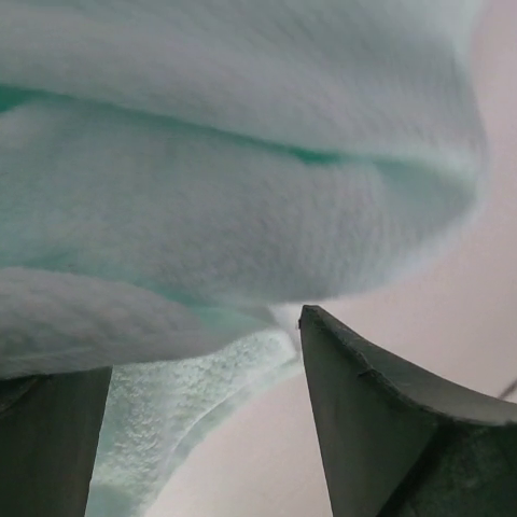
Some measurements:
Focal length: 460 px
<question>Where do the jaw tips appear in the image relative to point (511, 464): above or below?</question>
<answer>above</answer>
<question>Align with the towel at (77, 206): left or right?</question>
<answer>left</answer>
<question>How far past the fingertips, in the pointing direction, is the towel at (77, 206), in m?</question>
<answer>0.008</answer>
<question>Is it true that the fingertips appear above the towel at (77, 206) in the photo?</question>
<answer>no</answer>
